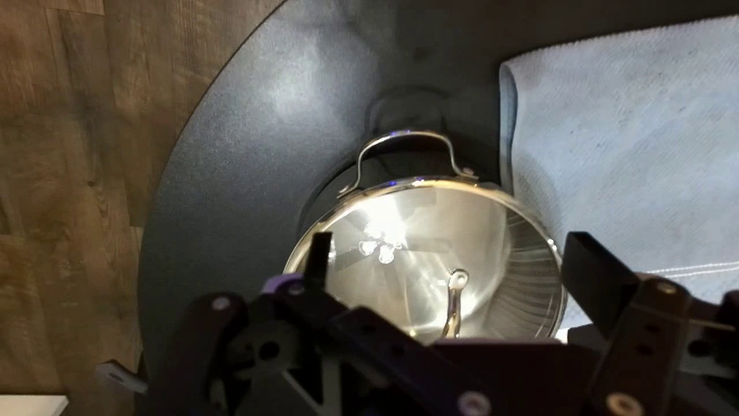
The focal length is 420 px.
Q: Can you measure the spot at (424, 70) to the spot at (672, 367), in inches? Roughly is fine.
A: 14 in
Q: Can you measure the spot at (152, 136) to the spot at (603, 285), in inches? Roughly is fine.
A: 54 in
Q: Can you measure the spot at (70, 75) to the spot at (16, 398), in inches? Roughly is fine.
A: 48 in
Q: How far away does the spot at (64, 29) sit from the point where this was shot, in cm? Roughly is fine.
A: 116 cm
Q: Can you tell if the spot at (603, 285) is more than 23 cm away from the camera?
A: no
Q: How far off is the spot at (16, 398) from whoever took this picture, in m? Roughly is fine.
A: 1.56 m
